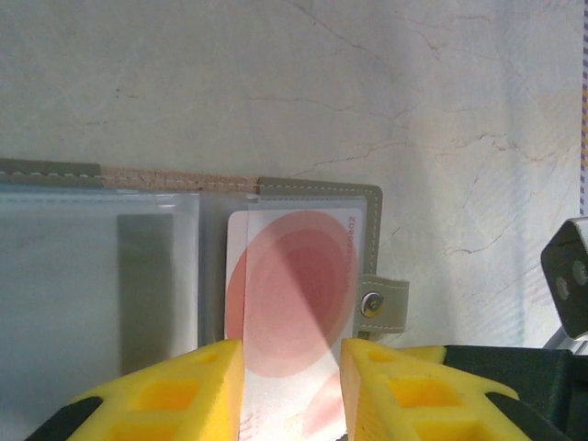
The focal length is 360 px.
### Tell me the distance from the viewpoint to the open card holder at [322, 191]. (in cm)
13.4 centimetres.

### Depth reading at the table at [276, 73] in cm?
11.8 centimetres.

### which one is more distant the spot at [495, 245] or the red credit card at [294, 276]
The spot at [495, 245].

